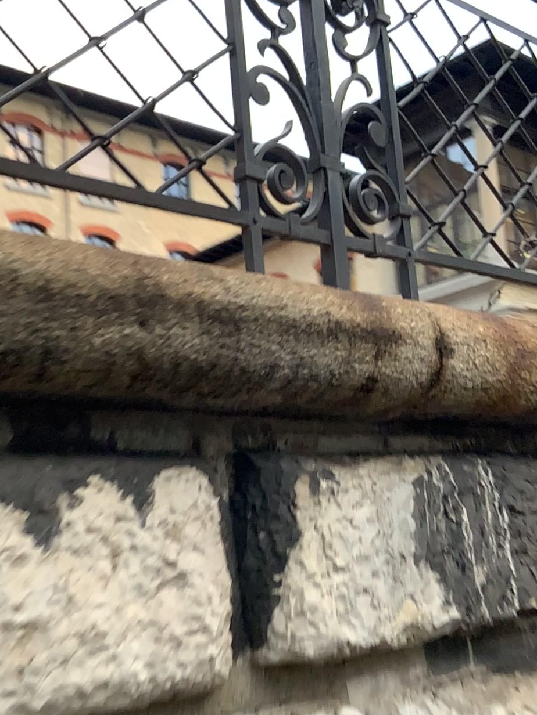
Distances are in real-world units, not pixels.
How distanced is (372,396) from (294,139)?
56 cm

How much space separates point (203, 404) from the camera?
1.33m

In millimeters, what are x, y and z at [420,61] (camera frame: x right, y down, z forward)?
(333, -649, 2069)

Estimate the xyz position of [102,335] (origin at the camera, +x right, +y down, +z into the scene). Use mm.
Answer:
(-199, -26, 1116)

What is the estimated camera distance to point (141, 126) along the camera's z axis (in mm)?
1497

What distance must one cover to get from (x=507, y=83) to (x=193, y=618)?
5.27ft

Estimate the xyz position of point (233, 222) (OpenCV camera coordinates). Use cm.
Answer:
(-6, -23, 159)

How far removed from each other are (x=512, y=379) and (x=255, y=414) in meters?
0.52

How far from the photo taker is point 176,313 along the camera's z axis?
46.8 inches

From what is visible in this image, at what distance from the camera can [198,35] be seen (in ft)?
5.34

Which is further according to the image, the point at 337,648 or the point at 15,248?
the point at 337,648

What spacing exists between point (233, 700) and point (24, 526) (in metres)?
0.45

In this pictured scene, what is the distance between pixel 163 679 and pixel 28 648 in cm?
21

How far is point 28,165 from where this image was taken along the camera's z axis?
4.36 feet

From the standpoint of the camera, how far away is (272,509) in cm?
142

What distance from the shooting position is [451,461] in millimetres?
1718

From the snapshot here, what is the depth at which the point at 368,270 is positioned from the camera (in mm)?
1806

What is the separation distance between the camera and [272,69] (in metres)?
1.74

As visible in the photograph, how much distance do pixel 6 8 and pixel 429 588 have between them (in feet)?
3.71
